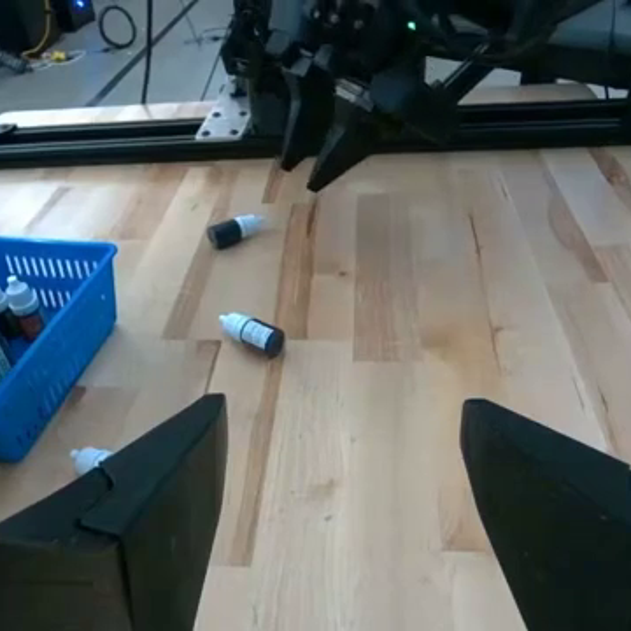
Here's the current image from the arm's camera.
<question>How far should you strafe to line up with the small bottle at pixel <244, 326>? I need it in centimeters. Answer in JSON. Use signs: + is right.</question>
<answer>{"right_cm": -4.3}</answer>
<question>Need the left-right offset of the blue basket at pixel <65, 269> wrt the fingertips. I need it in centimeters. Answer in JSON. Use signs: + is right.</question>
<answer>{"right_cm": -16.9}</answer>
